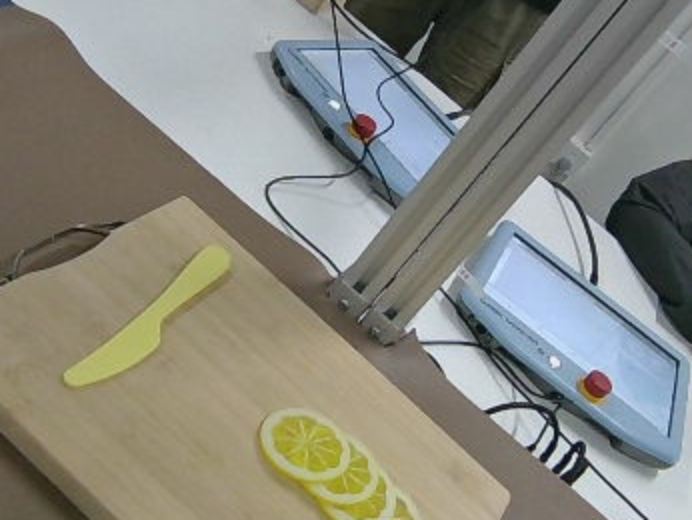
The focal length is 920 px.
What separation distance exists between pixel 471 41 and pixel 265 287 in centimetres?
108.8

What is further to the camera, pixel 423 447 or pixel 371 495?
pixel 423 447

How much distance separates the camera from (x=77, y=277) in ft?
1.94

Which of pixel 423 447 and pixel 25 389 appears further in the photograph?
pixel 423 447

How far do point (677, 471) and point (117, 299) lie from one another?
696 mm

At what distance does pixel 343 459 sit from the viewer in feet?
1.92

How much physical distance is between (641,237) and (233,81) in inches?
25.18

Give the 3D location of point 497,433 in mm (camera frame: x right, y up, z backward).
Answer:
(119, -136, -728)

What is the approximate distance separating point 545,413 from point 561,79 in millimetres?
375

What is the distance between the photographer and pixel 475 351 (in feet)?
3.18

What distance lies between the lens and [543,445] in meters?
0.85

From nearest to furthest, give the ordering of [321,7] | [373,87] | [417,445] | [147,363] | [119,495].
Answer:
[119,495] < [147,363] < [417,445] < [373,87] < [321,7]

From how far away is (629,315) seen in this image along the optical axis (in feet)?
3.76

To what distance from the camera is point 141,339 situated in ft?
1.90

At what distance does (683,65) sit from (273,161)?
173.8 cm

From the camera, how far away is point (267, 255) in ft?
2.37

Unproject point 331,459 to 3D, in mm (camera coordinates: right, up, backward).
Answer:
(-9, -124, -583)

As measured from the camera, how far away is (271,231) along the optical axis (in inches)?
29.49

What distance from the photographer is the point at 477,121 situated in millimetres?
620

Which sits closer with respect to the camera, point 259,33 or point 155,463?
point 155,463

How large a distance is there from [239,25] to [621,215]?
62.8cm

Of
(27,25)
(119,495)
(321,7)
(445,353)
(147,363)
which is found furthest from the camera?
(321,7)

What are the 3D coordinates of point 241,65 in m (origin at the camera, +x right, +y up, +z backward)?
(-0.127, 0.237, -1.125)
